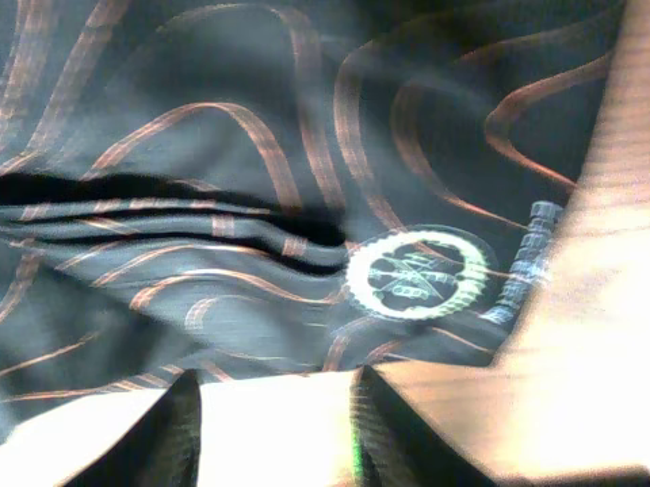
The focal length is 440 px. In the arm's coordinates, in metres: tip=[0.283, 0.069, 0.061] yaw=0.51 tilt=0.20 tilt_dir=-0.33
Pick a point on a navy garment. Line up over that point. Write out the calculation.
Navy garment: at (240, 191)
Where the gripper would land: (253, 254)
Gap right in the picture: about -0.003 m
Gap up in the picture: about 0.021 m
Picture right, in the arm's axes = (cos(yaw), sin(yaw)) = (cos(0.51), sin(0.51)) = (0.873, 0.488)
Picture up, in the arm's axes = (-sin(yaw), cos(yaw)) = (-0.488, 0.873)
Move = gap right * picture right + gap up * picture up = -0.003 * (0.873, 0.488) + 0.021 * (-0.488, 0.873) = (-0.013, 0.017) m
New position = tip + move = (0.283, 0.069) + (-0.013, 0.017) = (0.270, 0.086) m
Length of the move = sqrt((-0.013)^2 + 0.017^2) = 0.021 m
Lined up to begin with (within 0.02 m)? 0.021 >= 0.02, so no
